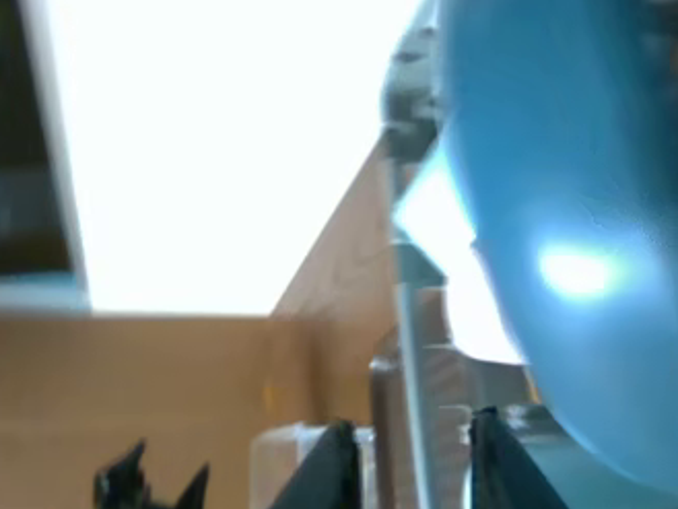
(1) Give the depth of the spot at (13, 468) relative to the camera. (Unit: m)
Solution: 1.249
(2) Give the depth of the spot at (355, 246) relative to the camera. (Unit: m)
Solution: 0.877
(3) Give the depth of the spot at (102, 198) relative to the camera. (Unit: m)
Solution: 0.941
(4) Give the depth of the spot at (139, 254) relative to the camera. (Unit: m)
Solution: 1.136
(5) Give the depth of the spot at (151, 357) relative to the camera. (Unit: m)
Solution: 1.387
